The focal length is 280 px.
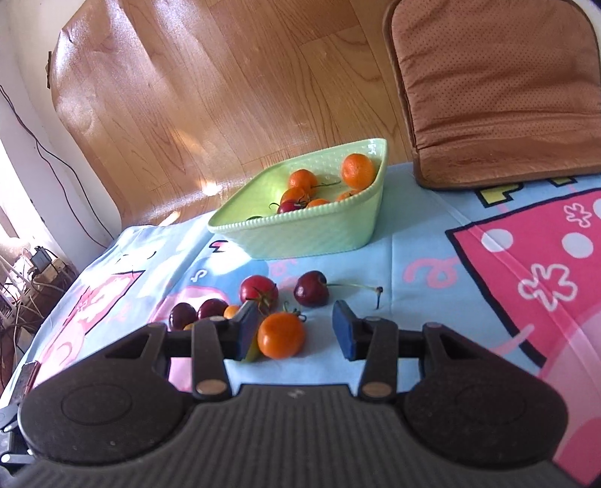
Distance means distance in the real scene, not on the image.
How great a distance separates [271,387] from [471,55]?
405 mm

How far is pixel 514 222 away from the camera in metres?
0.17

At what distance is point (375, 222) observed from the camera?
0.751 feet

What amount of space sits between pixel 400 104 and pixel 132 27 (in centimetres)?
47.2

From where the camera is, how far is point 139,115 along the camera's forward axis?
45.1cm

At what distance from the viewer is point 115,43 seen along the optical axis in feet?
1.14

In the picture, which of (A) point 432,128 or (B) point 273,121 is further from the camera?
(B) point 273,121

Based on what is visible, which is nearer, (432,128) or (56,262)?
(432,128)

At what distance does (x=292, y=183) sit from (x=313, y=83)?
0.16m

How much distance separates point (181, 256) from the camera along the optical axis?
1.201 ft

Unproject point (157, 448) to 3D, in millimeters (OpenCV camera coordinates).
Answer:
(-24, 37, 36)

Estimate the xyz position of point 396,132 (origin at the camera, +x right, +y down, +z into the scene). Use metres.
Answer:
(0.151, -0.158, 0.369)

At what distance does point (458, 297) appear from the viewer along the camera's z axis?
0.15 meters

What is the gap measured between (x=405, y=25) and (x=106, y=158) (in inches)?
25.83

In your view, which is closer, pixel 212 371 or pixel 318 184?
pixel 212 371

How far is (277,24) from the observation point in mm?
293

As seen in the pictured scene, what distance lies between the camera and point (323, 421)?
0.152ft

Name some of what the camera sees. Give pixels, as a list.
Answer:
- green tomato (252,353)
